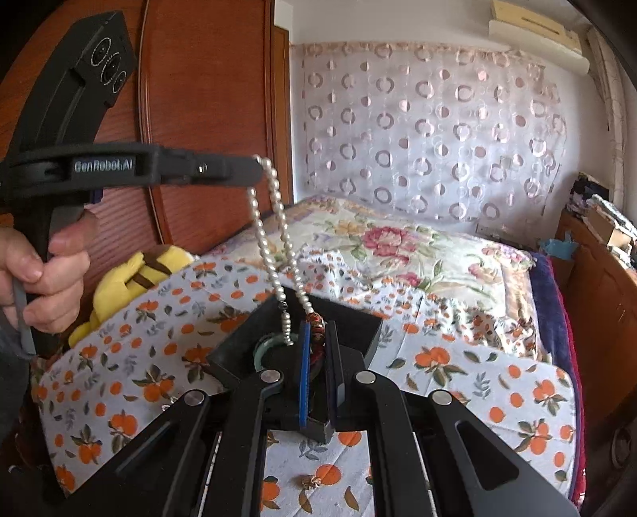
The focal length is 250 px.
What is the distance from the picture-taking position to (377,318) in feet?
0.773

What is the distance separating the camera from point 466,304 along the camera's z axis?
0.697m

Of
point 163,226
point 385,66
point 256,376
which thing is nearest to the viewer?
point 256,376

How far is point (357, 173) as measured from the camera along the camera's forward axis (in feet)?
6.559

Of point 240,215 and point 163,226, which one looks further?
point 240,215

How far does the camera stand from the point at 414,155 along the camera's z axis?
1.678 m

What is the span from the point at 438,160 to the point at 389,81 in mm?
750

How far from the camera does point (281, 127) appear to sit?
1903 millimetres

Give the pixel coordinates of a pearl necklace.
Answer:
(263, 245)

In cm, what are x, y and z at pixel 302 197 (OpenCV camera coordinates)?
(-14.9, -71.0, 237.8)

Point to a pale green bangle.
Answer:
(261, 352)

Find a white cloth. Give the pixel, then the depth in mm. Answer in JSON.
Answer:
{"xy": [478, 382], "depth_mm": 211}

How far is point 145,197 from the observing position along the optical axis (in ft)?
2.373

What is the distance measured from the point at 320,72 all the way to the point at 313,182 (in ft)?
3.521

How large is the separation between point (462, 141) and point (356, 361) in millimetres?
1976

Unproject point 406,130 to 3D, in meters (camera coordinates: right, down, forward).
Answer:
(0.695, -1.077, 1.606)

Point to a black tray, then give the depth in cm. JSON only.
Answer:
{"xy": [358, 318], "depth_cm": 24.6}

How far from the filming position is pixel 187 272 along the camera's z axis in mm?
421

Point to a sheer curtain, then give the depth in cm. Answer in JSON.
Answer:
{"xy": [438, 131], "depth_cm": 148.2}

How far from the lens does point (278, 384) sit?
0.248ft

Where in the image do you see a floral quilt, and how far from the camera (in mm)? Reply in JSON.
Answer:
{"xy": [398, 247], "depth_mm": 1033}

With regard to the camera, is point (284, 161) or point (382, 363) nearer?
point (382, 363)

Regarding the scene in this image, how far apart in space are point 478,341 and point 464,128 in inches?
63.74
